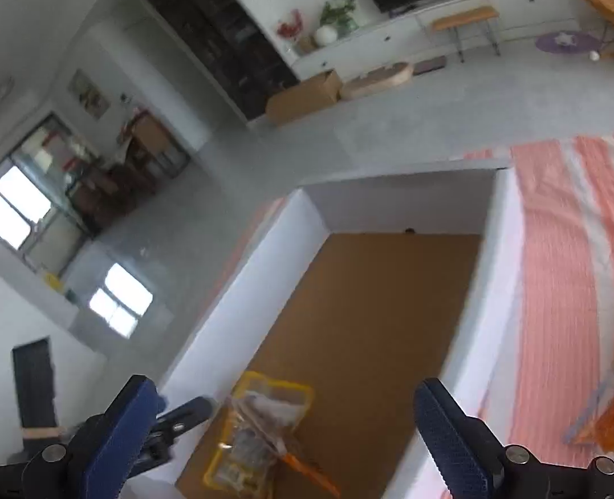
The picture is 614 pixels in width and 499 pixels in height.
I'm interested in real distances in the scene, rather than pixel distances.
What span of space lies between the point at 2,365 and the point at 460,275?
2.477 m

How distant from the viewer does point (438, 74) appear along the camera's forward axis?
2.161 m

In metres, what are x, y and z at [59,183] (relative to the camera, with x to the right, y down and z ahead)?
(-3.293, -0.973, 3.808)

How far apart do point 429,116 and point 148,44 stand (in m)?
3.338

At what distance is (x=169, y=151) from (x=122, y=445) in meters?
4.089

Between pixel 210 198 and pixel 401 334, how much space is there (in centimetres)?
257.4

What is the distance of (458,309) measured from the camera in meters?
0.331

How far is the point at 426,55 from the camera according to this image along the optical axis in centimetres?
225.1

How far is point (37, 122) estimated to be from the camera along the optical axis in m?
3.594

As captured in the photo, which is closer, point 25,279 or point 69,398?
point 69,398

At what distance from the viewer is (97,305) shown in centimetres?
260.3

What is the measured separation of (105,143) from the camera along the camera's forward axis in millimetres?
4050

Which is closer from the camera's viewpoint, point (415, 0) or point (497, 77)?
point (497, 77)

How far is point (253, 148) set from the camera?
3.001 m

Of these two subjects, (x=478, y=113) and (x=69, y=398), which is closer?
(x=478, y=113)

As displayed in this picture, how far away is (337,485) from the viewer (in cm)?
26.6

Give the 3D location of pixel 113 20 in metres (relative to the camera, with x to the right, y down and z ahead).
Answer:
(-2.124, -2.704, 2.935)

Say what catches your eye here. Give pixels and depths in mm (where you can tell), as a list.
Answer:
- pink striped cloth [571, 225]: 320 mm
- peanut packet [249, 456]
- box wall [486, 305]: 224 mm
